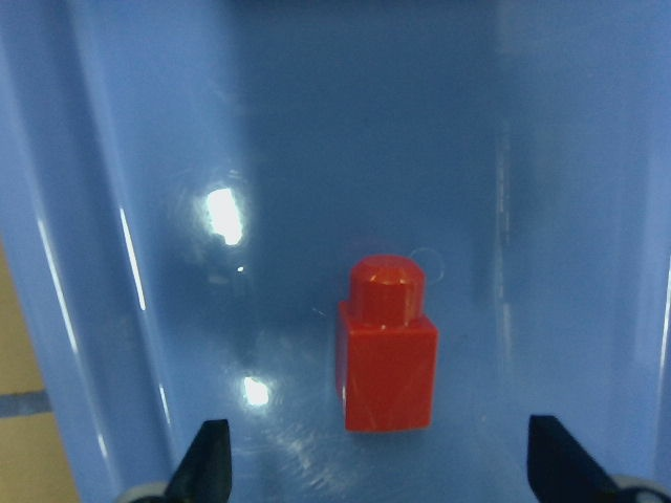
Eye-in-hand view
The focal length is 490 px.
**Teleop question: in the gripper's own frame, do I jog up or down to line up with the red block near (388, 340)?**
up

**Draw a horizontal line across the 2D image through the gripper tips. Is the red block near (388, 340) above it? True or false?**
true

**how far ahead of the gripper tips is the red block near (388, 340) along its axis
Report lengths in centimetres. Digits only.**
0.5

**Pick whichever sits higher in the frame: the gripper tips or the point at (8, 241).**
the point at (8, 241)

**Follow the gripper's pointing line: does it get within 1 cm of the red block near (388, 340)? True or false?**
false

